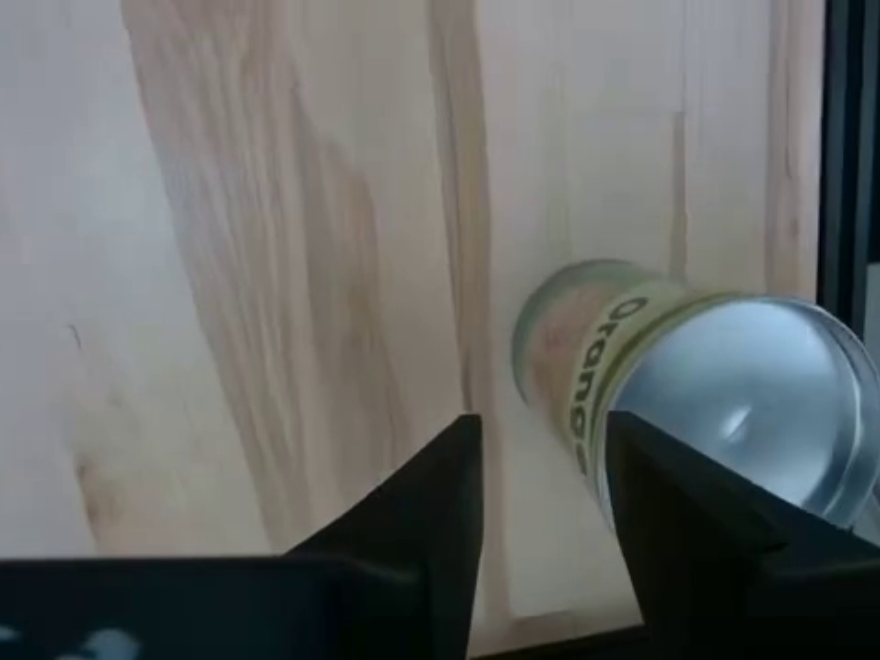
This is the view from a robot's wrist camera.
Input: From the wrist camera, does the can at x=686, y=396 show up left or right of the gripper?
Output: Right
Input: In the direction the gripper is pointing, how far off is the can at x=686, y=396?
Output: 1.2 cm
